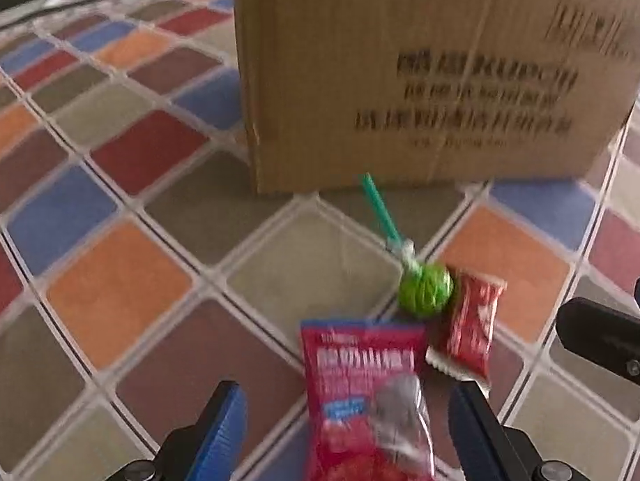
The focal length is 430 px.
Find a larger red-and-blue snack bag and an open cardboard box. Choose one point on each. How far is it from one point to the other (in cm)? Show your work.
Larger red-and-blue snack bag: pixel (367, 420), depth ≈ 16.1 cm
Open cardboard box: pixel (436, 64), depth ≈ 17.3 cm
Offset across the image ≈ 15.5 cm
Depth offset = 17.3 - 16.1 = 1.2 cm
Straight-line distance = sqrt(offset across the image^2 + depth offset^2) = sqrt(15.5^2 + 1.2^2) = 15.5 cm
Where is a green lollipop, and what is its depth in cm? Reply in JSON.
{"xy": [424, 289], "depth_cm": 18.8}
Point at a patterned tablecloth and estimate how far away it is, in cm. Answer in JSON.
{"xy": [4, 253], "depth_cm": 20.3}
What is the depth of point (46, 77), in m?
0.31
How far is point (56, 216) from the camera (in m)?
0.22
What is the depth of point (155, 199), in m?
0.23
